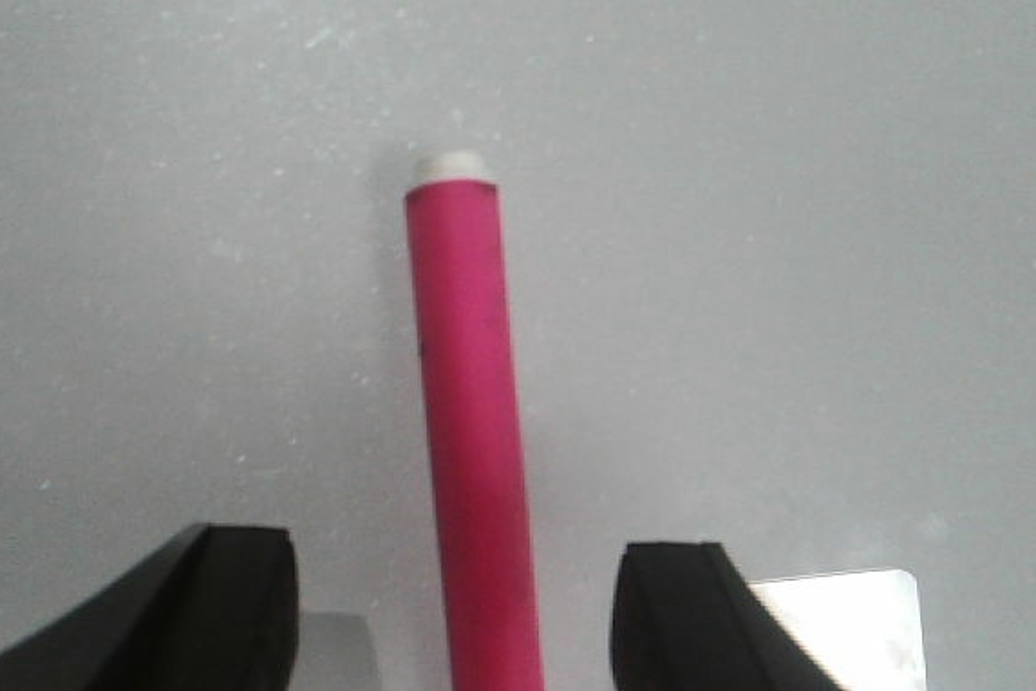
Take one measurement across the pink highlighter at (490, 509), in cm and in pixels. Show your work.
Real size ~ 1.5 cm
Edge pixels: (436, 514), (526, 506)
Size in the image = sqrt((526 - 436)**2 + (514 - 506)**2) = 90 px
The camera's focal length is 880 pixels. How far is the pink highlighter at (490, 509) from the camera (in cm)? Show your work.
Distance = focal length * real size / size in the image = 880 * 1.5 / 90 = 14.7 cm
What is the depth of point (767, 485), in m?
0.156
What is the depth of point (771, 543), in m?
0.156
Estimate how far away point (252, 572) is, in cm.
10.1
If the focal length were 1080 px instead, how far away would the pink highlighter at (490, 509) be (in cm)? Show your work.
Distance = focal length * real size / size in the image = 1080 * 1.5 / 90 = 18.0 cm
